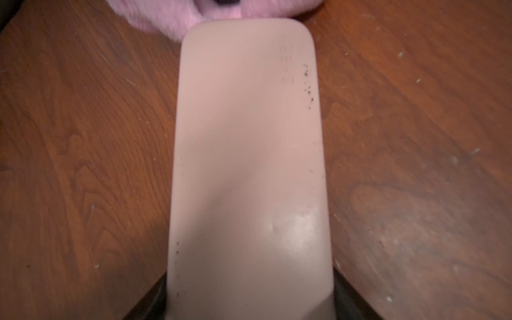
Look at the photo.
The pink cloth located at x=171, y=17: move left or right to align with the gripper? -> right
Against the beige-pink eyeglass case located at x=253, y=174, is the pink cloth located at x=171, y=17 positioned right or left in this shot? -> left
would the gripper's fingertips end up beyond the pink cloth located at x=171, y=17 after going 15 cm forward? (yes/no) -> Yes
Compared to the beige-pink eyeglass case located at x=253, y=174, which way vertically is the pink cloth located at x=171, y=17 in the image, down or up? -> up
